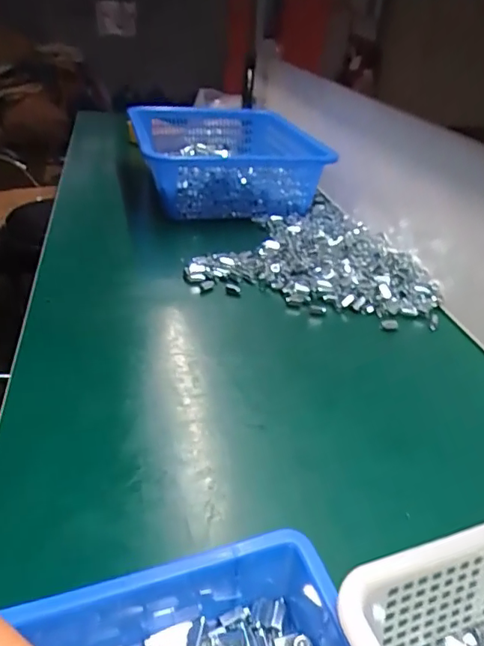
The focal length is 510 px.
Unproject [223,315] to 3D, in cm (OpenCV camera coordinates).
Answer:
(-2.5, -1.0, 70.1)

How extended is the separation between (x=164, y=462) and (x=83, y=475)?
7.2 centimetres

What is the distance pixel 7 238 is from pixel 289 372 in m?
1.106

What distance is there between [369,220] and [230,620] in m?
0.852

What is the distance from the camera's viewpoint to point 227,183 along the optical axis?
2.999 feet

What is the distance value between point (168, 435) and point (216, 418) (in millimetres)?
51

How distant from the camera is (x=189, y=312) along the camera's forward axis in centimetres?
69.8

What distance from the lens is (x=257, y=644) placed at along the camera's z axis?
32.8cm

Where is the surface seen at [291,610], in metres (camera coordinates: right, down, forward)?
(0.035, 0.200, 0.354)

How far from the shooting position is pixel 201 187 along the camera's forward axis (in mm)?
915

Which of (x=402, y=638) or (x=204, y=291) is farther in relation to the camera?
(x=204, y=291)

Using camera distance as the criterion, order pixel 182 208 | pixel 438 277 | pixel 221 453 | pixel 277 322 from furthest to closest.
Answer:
1. pixel 182 208
2. pixel 438 277
3. pixel 277 322
4. pixel 221 453

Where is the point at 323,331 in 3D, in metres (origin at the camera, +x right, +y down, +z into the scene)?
(0.108, 0.012, 0.681)

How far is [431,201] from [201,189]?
40.8 cm

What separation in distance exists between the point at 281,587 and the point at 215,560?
2.64 inches

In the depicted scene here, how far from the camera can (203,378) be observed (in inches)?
22.37

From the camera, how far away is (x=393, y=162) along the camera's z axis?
0.934 m

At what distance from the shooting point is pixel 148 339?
2.085 ft

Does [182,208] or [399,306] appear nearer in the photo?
[399,306]

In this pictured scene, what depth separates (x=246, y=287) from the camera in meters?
0.761

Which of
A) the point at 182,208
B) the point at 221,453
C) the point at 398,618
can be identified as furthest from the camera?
the point at 182,208

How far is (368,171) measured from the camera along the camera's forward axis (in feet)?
3.136

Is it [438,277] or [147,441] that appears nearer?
[147,441]
